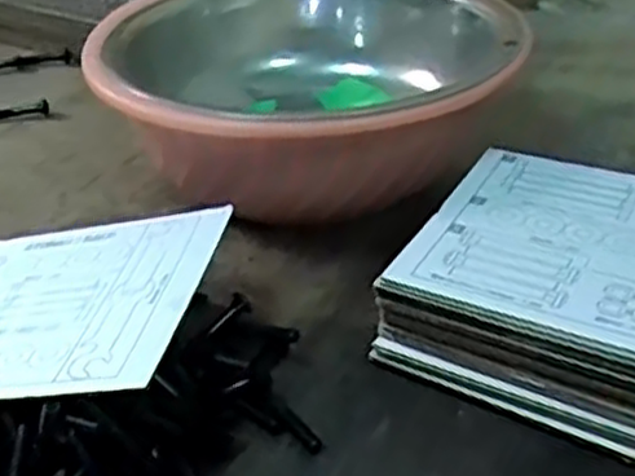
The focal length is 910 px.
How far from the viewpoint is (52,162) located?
2.908 ft

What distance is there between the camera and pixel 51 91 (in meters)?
1.011

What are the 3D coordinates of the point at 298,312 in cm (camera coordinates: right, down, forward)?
(-1.4, 5.4, 66.8)

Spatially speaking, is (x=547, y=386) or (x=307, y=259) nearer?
(x=547, y=386)

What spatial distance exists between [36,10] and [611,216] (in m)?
0.782

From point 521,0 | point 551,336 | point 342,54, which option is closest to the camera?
point 551,336

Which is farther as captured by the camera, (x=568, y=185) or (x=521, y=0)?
(x=521, y=0)

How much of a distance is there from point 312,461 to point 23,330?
202mm

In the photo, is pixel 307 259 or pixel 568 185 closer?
pixel 568 185

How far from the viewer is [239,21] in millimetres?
920

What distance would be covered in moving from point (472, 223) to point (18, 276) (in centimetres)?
32.3

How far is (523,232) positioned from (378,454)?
0.176 metres

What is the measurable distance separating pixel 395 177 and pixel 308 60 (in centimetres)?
24.9

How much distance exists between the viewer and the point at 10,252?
2.244ft

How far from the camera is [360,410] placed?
0.589 m

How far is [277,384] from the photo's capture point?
597 millimetres

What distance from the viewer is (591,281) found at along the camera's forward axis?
55.5cm

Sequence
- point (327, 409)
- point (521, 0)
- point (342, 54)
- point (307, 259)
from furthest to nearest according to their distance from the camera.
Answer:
point (521, 0)
point (342, 54)
point (307, 259)
point (327, 409)

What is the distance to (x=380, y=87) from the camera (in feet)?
2.975

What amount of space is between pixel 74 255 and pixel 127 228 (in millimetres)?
43

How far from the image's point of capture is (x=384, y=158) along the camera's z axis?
2.236ft

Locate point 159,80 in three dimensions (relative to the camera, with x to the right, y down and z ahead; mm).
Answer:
(-135, -135, 768)

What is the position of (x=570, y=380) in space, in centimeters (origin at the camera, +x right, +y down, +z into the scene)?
(14.6, 8.2, 53.6)
